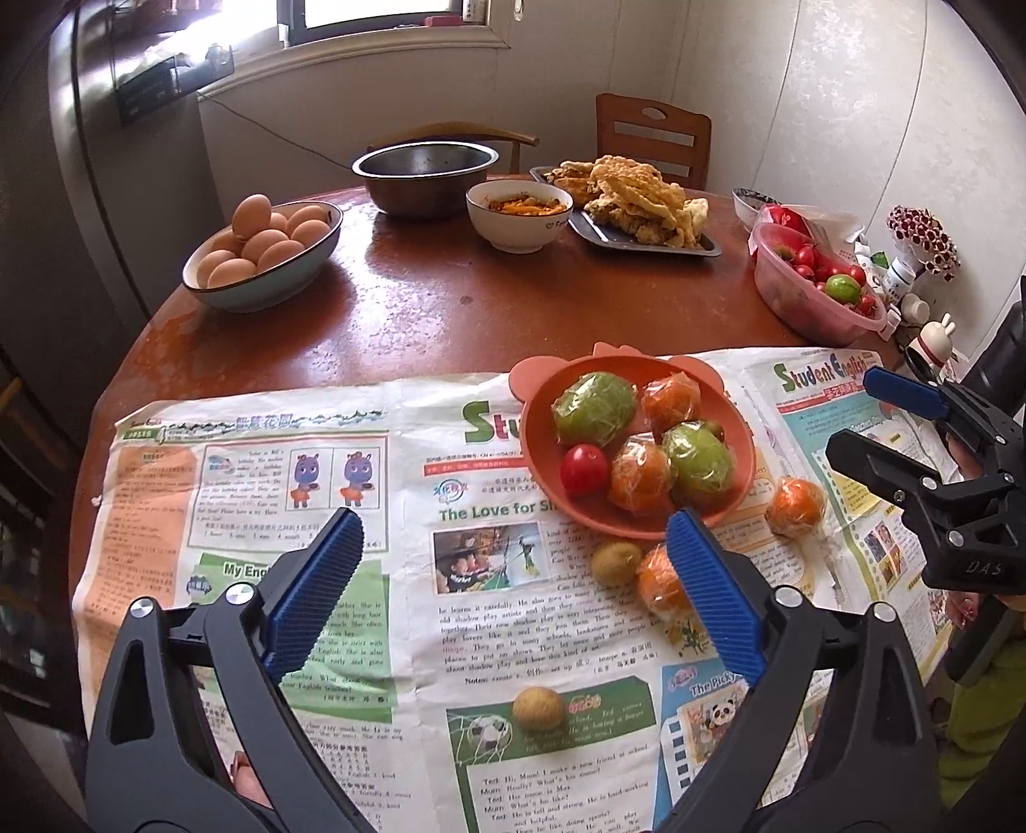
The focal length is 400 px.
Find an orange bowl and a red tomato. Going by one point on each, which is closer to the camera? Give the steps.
Orange bowl: pixel (539, 380), depth ~ 25.2 cm
Red tomato: pixel (585, 466), depth ~ 21.1 cm
Depths: 21.1 < 25.2
Closer to the camera: red tomato
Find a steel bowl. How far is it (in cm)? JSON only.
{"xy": [418, 181], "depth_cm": 37.8}
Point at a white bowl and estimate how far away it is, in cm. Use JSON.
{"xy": [518, 235], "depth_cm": 36.9}
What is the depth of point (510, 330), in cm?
32.2
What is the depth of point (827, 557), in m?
0.206
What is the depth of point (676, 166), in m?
1.036
